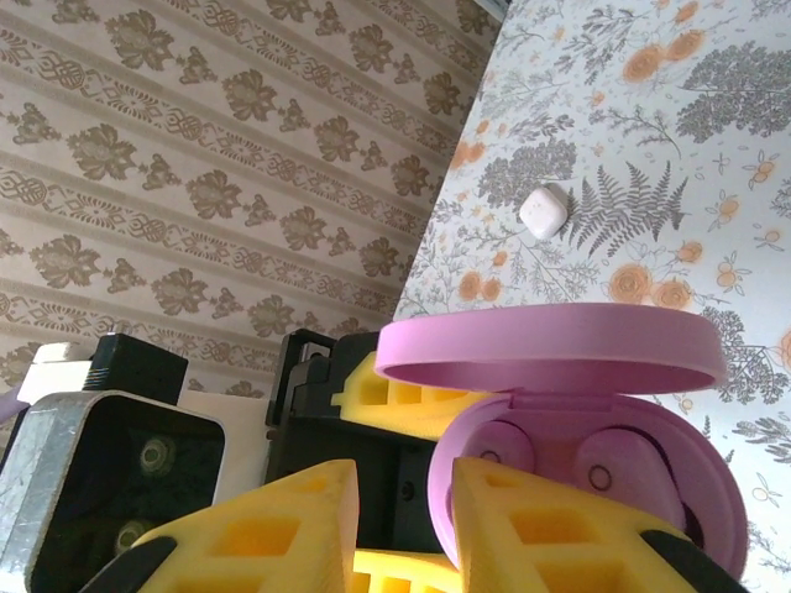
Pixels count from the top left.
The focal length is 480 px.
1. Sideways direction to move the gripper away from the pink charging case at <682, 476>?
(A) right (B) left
B
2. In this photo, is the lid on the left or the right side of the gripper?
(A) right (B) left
A
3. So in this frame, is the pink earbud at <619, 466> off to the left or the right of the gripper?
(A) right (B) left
A
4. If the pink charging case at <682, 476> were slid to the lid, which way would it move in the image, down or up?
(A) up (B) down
A
